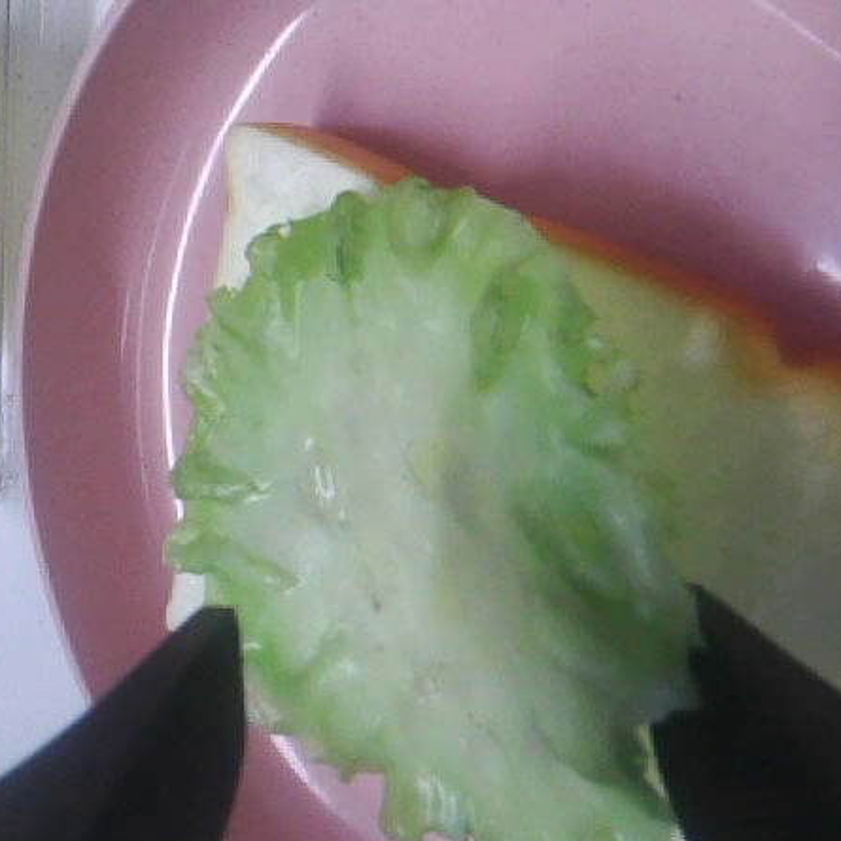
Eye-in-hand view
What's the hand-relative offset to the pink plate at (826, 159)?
5.3 cm right, 5.9 cm up and 2.8 cm forward from the fingertips.
